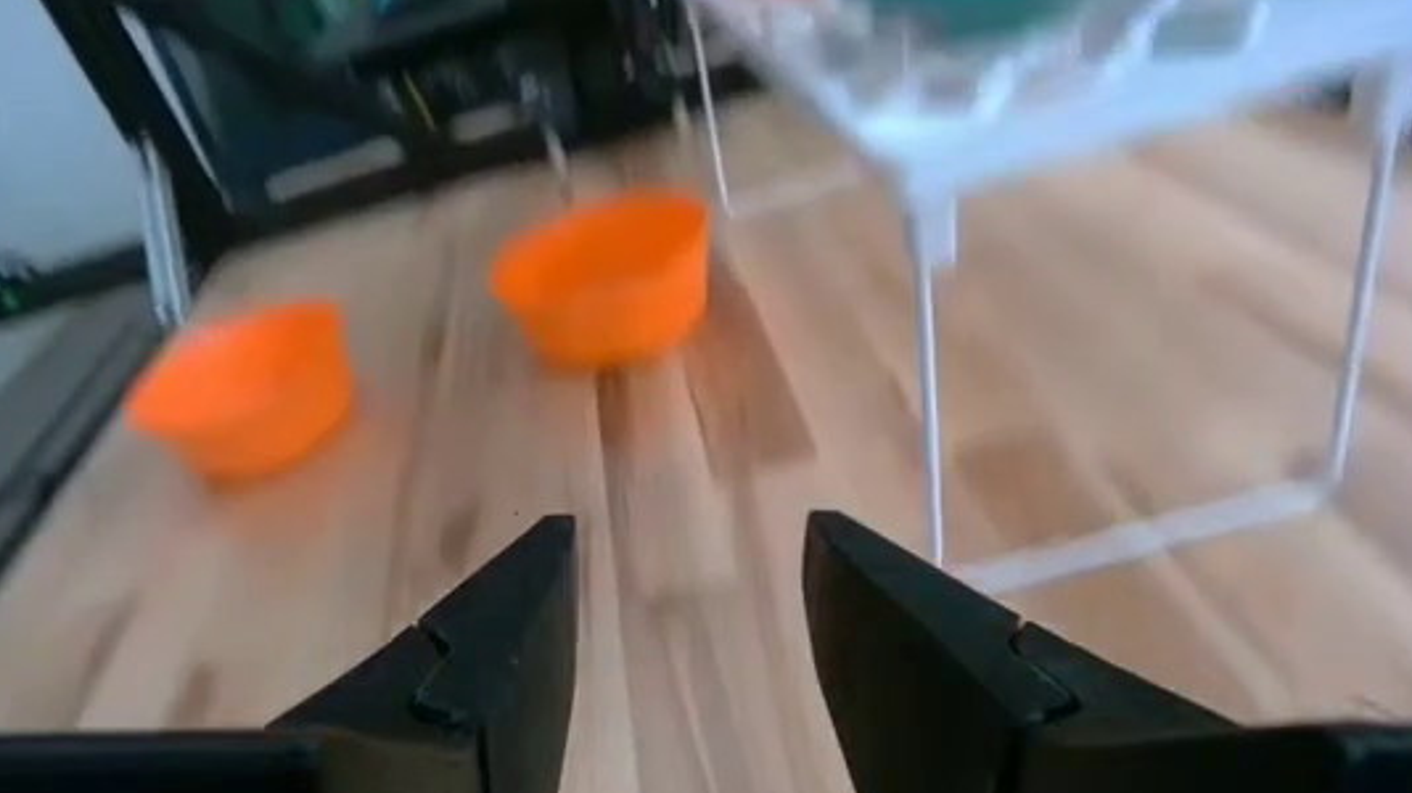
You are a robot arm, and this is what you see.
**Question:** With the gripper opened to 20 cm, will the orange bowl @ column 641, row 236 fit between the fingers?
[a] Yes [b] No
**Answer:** a

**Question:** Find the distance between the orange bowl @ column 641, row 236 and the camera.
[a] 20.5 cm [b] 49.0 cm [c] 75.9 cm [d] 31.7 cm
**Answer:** b

